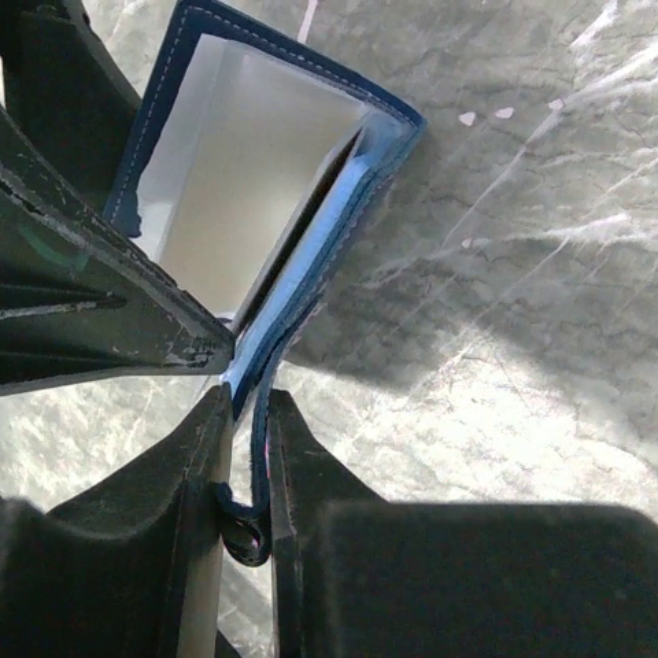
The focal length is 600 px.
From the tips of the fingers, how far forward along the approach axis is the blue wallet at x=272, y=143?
8.1 cm
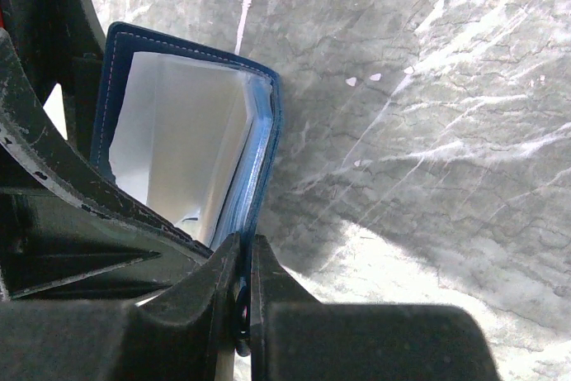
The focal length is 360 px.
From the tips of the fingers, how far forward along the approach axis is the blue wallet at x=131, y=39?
6.3 cm
